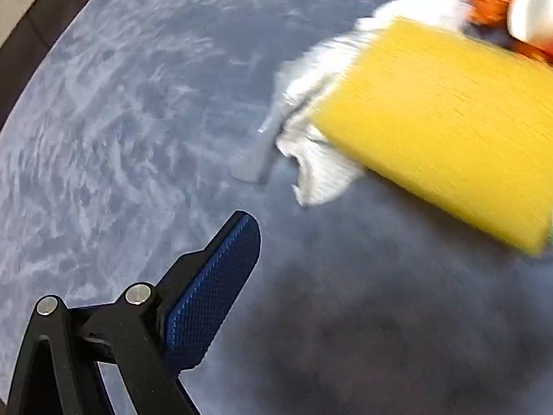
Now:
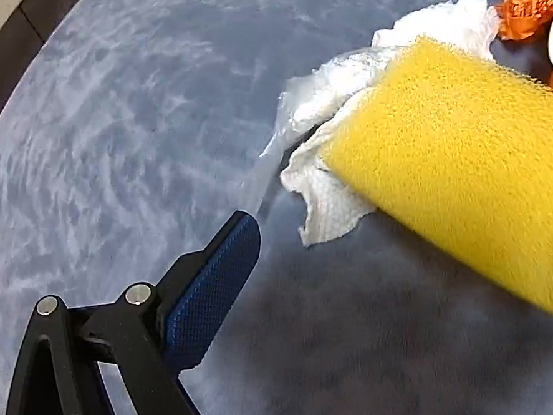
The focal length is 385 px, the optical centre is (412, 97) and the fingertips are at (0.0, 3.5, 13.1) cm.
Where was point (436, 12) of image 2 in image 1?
out of view
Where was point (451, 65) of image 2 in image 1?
[425, 42]
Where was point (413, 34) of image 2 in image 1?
[390, 18]
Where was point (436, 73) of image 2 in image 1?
[412, 50]
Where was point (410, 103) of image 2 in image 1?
[387, 72]
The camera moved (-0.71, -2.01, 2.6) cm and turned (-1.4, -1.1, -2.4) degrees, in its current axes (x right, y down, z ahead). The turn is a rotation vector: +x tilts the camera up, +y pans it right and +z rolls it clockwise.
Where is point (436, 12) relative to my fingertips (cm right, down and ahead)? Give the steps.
Match in image 1: out of view, so can't triangulate
Depth ~ 23.0 cm
Right of the camera = (x - centre x) * depth / focal length = (436 - 412) * 23.0 / 385 = 1.4 cm
Down from the camera = (y - centre y) * depth / focal length = (12 - 97) * 23.0 / 385 = -5.1 cm
From the fingertips = (right, down, depth) - fingertips = (1.4, -5.1, 23.0) - (0.0, 3.5, 13.1) = (1.4, -8.6, 9.9) cm
If I closed now, would that point be between the fingertips? no
